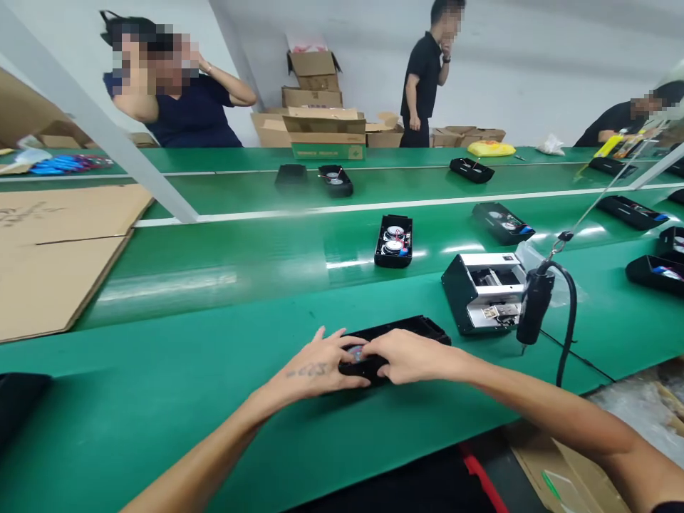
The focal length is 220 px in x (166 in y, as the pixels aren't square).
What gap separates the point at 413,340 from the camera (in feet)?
0.979

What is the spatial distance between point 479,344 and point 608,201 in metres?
1.073

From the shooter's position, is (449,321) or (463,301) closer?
(463,301)

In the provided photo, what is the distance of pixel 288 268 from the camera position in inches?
24.86

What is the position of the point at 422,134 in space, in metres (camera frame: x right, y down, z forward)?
(0.661, -1.348, 1.759)

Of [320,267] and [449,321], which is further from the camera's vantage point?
[320,267]

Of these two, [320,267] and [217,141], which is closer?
[320,267]

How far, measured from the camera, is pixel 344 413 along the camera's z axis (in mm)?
369

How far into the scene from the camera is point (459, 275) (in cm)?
42.3

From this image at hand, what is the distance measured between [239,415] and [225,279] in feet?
1.312

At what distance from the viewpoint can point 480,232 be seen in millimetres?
779

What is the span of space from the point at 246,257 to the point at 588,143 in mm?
2970

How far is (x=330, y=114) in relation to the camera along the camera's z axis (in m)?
1.088

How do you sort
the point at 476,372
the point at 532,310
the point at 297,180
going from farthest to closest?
the point at 297,180 → the point at 532,310 → the point at 476,372

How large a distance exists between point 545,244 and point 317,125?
3.750 feet

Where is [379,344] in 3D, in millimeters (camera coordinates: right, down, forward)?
(52, 160, 302)

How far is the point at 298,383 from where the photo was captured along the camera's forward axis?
0.294 meters

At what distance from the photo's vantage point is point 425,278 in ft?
1.819

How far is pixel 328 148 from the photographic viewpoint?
1139mm

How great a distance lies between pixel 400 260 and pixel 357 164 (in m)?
0.885

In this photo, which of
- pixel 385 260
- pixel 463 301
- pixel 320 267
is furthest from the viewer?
pixel 320 267

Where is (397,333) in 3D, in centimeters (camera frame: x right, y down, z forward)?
(7.9, 14.7, 31.3)

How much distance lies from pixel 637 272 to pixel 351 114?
145.1cm
